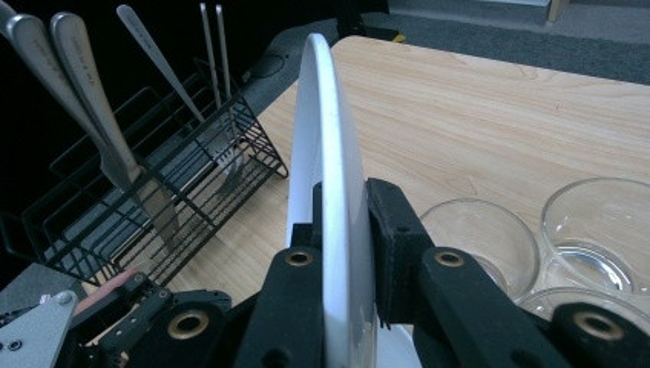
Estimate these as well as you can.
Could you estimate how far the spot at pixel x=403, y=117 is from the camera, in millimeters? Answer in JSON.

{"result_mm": 395}

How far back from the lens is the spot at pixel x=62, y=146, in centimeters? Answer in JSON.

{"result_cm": 110.8}

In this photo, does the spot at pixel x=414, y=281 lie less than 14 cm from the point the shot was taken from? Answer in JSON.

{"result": true}

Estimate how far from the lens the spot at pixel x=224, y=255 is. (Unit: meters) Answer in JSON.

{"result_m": 0.356}

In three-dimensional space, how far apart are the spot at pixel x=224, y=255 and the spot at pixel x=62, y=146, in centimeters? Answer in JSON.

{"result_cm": 109.6}

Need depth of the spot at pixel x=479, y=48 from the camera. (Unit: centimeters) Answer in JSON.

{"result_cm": 132.5}

